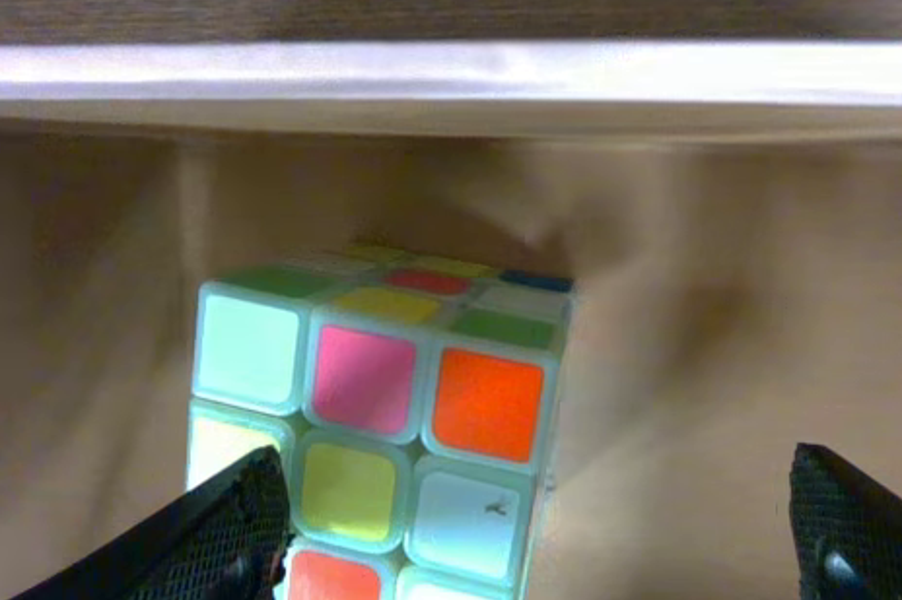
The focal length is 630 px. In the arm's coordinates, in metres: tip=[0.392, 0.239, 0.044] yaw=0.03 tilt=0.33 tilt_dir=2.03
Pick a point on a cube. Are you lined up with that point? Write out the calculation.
Cube: pixel (374, 439)
Where the gripper would land: (523, 476)
Error right in the picture ~ -0.024 m
Error up in the picture ~ 0.005 m
Picture right, in the arm's axes = (cos(yaw), sin(yaw)) = (cos(0.03), sin(0.03)) = (1.000, 0.030)
Picture up, in the arm's axes = (-sin(yaw), cos(yaw)) = (-0.030, 1.000)
Move = error right * picture right + error up * picture up = -0.024 * (1.000, 0.030) + 0.005 * (-0.030, 1.000) = (-0.024, 0.004) m
Target = tip + move = (0.392, 0.239) + (-0.024, 0.004) = (0.368, 0.243) m
Length of the move = sqrt((-0.024)**2 + 0.004**2) = 0.024 m
Lined up (within 0.02 m)? 0.024 >= 0.02, so no
